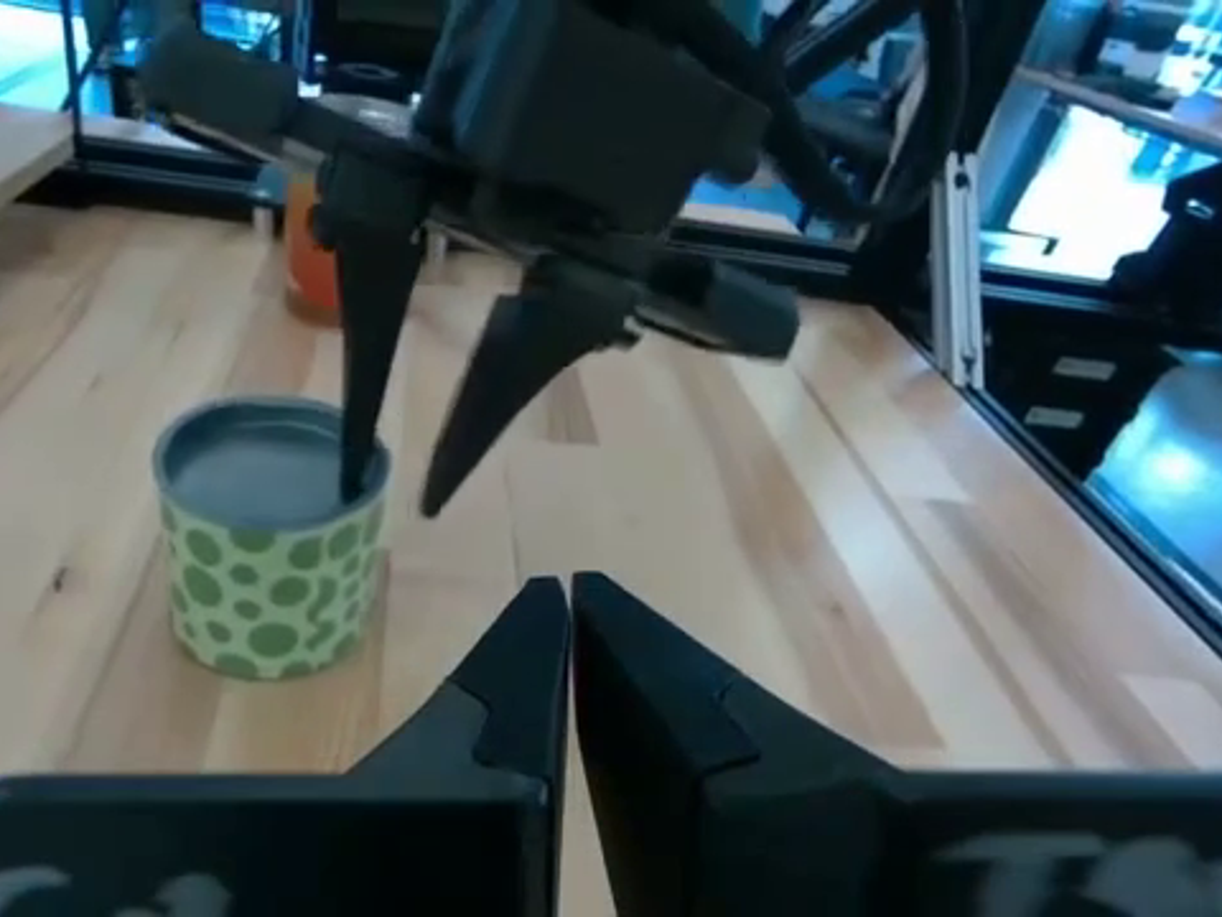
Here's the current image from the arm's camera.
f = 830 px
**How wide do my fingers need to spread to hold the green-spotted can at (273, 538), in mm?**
around 59 millimetres

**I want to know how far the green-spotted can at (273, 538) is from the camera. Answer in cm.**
around 20.9 centimetres

